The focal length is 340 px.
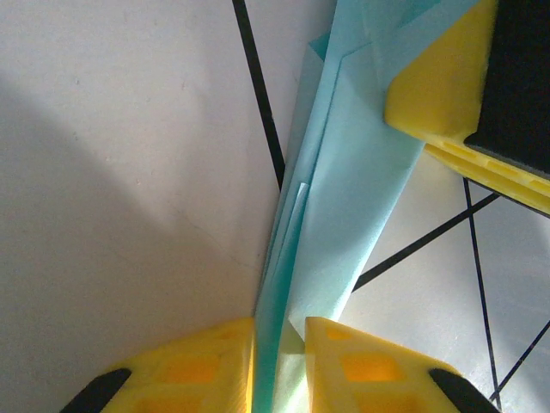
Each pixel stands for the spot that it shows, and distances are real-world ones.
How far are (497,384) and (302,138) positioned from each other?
0.576 ft

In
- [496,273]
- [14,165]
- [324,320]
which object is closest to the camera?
[14,165]

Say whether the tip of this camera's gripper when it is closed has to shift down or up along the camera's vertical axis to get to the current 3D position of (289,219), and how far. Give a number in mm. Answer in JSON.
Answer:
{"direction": "up", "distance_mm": 31}

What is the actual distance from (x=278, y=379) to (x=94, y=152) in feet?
0.26

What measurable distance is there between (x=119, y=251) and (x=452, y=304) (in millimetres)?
143

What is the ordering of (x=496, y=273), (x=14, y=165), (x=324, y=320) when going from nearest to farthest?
(x=14, y=165), (x=324, y=320), (x=496, y=273)

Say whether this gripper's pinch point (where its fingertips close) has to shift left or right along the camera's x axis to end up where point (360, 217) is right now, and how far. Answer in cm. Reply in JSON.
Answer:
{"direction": "right", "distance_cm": 2.5}

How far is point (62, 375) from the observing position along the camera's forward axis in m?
0.07

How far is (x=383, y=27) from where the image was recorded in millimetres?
102

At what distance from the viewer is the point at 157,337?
0.08 meters

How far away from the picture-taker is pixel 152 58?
0.08 meters

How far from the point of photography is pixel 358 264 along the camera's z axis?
0.11 m

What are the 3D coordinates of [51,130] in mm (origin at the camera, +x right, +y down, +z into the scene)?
(-45, -16, 69)

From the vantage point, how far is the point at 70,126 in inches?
2.78

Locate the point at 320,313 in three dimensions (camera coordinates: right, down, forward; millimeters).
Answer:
(15, 32, 104)

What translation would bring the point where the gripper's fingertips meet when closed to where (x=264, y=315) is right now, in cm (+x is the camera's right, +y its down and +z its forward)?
(-0.4, -0.4, 0.3)

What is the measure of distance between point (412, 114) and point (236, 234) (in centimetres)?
5.7

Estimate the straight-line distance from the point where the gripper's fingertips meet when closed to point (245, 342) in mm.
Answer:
21

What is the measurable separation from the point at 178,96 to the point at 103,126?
0.02m

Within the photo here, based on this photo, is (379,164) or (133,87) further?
(379,164)

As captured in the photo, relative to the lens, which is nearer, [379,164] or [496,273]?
[379,164]

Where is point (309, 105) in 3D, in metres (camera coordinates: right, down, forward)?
(0.011, -0.032, 0.105)

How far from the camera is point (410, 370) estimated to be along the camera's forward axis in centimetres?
6.3

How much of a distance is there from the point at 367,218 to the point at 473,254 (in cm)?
9.1

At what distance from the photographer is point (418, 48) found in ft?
0.30

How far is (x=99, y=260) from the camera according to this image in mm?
74
